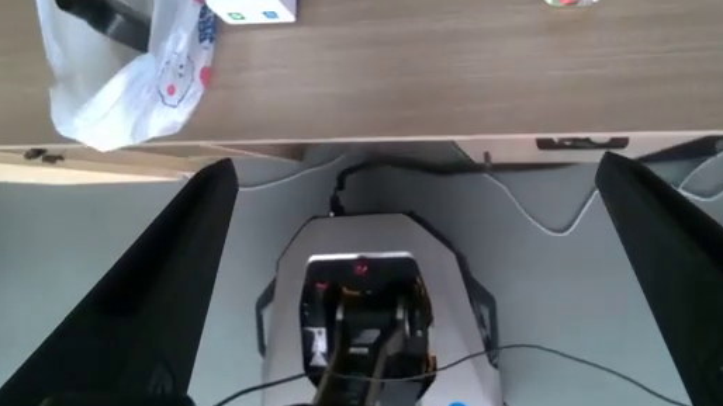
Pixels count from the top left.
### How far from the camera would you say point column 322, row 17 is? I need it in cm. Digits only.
53.7

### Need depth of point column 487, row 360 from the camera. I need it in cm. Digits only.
104.2

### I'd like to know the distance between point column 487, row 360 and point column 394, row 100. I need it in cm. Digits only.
75.7

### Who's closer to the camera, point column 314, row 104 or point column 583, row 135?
point column 583, row 135

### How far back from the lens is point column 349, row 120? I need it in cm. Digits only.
52.6

